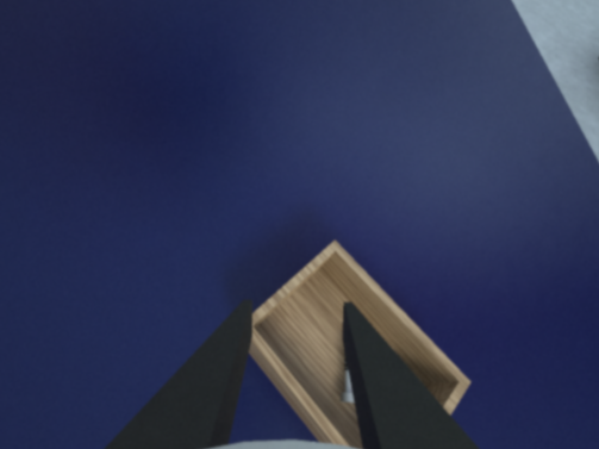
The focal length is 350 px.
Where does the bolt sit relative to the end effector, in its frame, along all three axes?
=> Right 31 mm; down 97 mm; forward 83 mm.
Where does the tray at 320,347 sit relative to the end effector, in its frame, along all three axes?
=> Right 15 mm; down 82 mm; forward 102 mm.
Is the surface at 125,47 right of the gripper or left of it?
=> Left.
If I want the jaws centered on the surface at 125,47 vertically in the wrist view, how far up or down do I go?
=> Up 145 mm.
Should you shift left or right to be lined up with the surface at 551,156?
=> Right.
